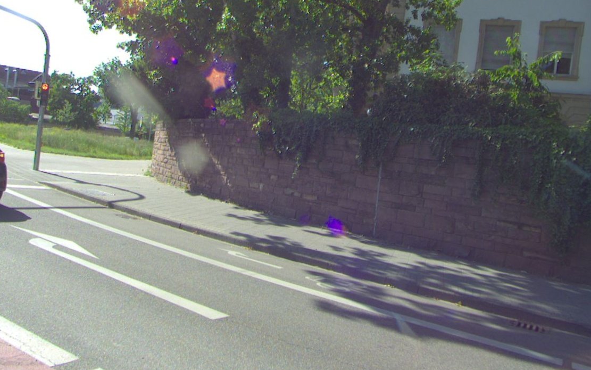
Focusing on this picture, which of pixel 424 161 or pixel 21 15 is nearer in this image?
pixel 424 161

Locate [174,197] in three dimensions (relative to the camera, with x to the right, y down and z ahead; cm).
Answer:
(-353, 35, 1499)

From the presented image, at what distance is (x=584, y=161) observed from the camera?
9.32 metres

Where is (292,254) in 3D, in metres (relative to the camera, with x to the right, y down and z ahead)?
(-0.06, 1.15, 9.13)

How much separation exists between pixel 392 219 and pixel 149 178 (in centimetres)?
1257

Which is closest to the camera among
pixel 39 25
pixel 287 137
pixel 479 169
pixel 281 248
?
pixel 281 248

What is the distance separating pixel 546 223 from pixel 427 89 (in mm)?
3505

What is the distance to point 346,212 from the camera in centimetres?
1224

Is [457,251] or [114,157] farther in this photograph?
[114,157]

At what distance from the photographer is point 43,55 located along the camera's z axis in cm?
1834

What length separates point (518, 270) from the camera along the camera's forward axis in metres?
10.00

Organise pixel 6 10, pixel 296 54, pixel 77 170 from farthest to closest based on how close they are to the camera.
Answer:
pixel 77 170 → pixel 6 10 → pixel 296 54

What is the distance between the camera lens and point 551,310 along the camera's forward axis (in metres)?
7.49

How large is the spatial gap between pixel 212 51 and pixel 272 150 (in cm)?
458

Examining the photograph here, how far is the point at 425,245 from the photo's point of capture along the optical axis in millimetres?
11013

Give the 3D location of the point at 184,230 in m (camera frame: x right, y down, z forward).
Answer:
(-2.27, 0.88, 10.56)

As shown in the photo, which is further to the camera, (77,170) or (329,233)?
(77,170)

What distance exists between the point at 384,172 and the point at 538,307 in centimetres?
462

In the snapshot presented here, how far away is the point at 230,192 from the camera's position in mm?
15392

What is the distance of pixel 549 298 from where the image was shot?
26.7 ft

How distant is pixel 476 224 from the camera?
412 inches

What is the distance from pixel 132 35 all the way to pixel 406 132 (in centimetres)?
1081

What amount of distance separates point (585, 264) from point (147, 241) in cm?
746
